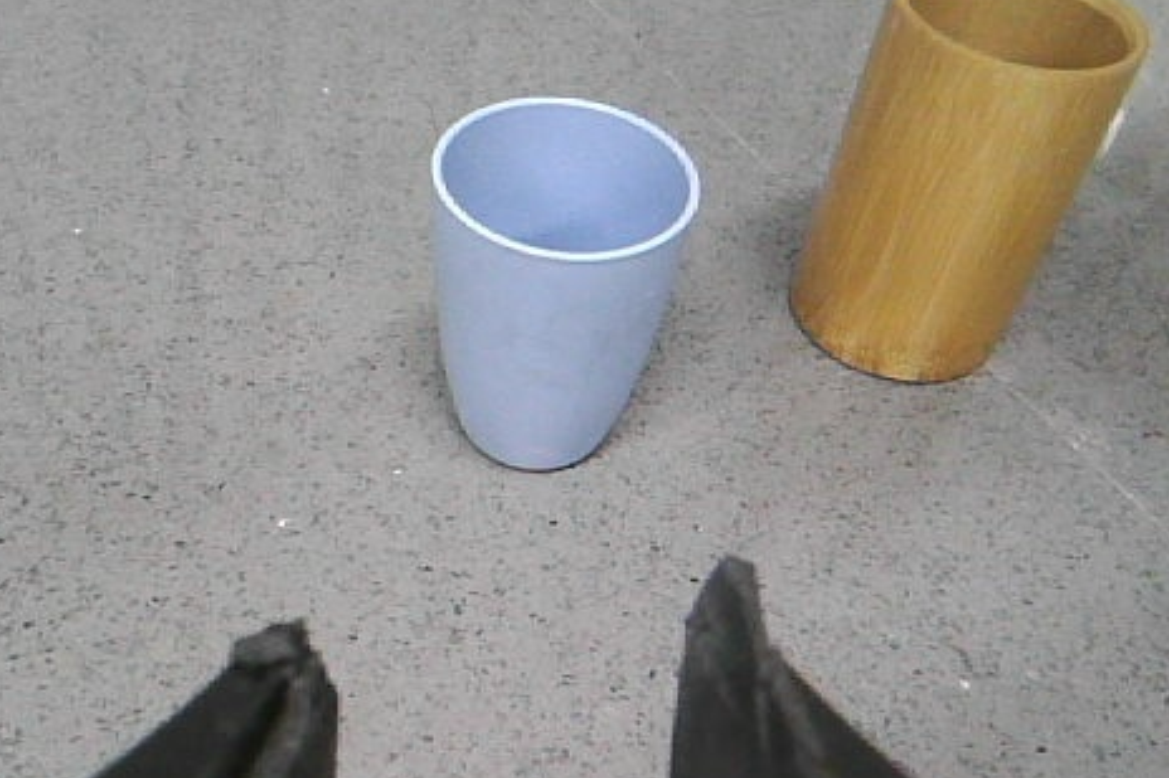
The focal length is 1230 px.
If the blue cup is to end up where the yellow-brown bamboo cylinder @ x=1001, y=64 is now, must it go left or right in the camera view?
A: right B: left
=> A: right
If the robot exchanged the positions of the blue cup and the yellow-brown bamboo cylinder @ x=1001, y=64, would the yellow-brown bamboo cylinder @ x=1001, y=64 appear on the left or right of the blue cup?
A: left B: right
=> A: left
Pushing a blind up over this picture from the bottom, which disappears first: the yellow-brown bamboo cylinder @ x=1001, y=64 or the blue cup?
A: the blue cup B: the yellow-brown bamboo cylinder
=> A: the blue cup
